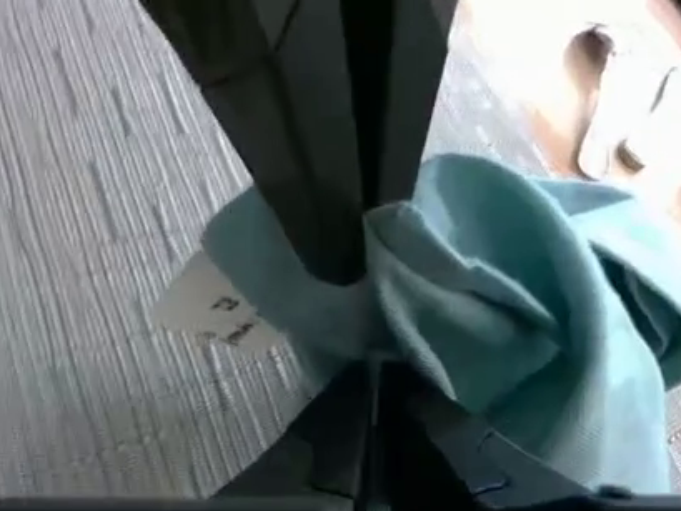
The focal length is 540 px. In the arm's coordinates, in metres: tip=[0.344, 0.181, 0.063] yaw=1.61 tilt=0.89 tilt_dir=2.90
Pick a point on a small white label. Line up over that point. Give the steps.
Small white label: pixel (202, 307)
Where the gripper would land: (391, 393)
Error right in the image ≈ -0.038 m
Error up in the image ≈ 0.020 m
Image right, in the arm's axes = (cos(yaw), sin(yaw)) = (cos(1.61), sin(1.61)) = (-0.039, 0.999)
Image up, in the arm's axes = (-sin(yaw), cos(yaw)) = (-0.999, -0.039)
Move = error right * image right + error up * image up = -0.038 * (-0.039, 0.999) + 0.020 * (-0.999, -0.039) = (-0.018, -0.039) m
Goal = tip + move = (0.344, 0.181) + (-0.018, -0.039) = (0.326, 0.142) m
Distance to move = sqrt((-0.018)^2 + (-0.039)^2) = 0.043 m
Lined up to begin with (within 0.02 m)? 0.043 >= 0.02, so no
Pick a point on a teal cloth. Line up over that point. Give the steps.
Teal cloth: pixel (525, 292)
Where the gripper would land: (391, 393)
Error right in the image ≈ 0.016 m
Error up in the image ≈ 0.012 m
Image right, in the arm's axes = (cos(yaw), sin(yaw)) = (cos(1.61), sin(1.61)) = (-0.039, 0.999)
Image up, in the arm's axes = (-sin(yaw), cos(yaw)) = (-0.999, -0.039)
Move = error right * image right + error up * image up = 0.016 * (-0.039, 0.999) + 0.012 * (-0.999, -0.039) = (-0.013, 0.016) m
Goal = tip + move = (0.344, 0.181) + (-0.013, 0.016) = (0.331, 0.197) m
Distance to move = sqrt((-0.013)^2 + 0.016^2) = 0.021 m
Lined up to begin with (within 0.02 m)? 0.021 >= 0.02, so no
